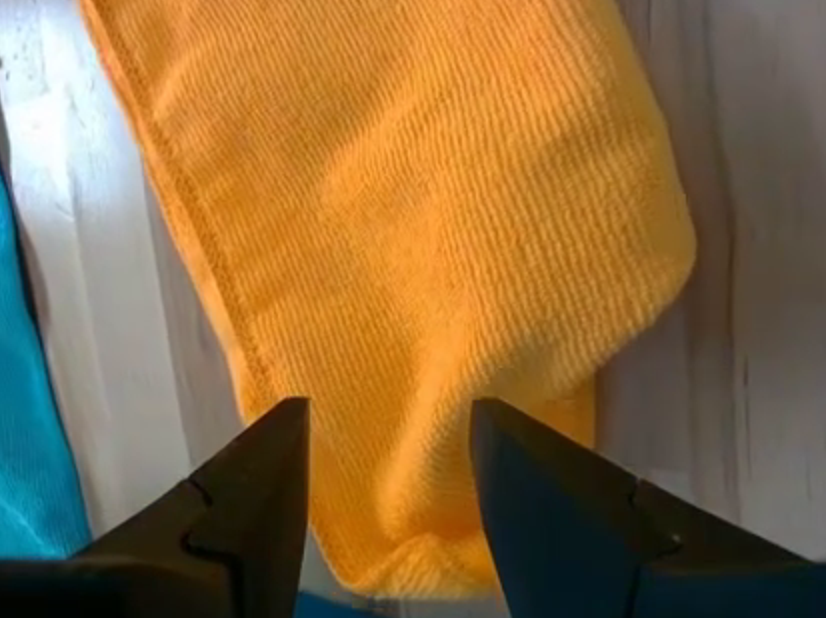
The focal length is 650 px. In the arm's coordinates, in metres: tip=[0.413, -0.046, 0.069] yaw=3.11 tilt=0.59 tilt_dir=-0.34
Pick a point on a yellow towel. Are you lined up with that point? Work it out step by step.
Yellow towel: pixel (397, 115)
Where the gripper would land: (478, 381)
Error right in the picture: about -0.029 m
Error up in the picture: about 0.059 m
Picture right, in the arm's axes = (cos(yaw), sin(yaw)) = (cos(3.11), sin(3.11)) = (-1.000, 0.032)
Picture up, in the arm's axes = (-sin(yaw), cos(yaw)) = (-0.032, -1.000)
Move = error right * picture right + error up * picture up = -0.029 * (-1.000, 0.032) + 0.059 * (-0.032, -1.000) = (0.027, -0.060) m
Goal = tip + move = (0.413, -0.046) + (0.027, -0.060) = (0.440, -0.106) m
Length of the move = sqrt(0.027^2 + (-0.060)^2) = 0.066 m
Lined up (within 0.02 m)? 0.066 >= 0.02, so no
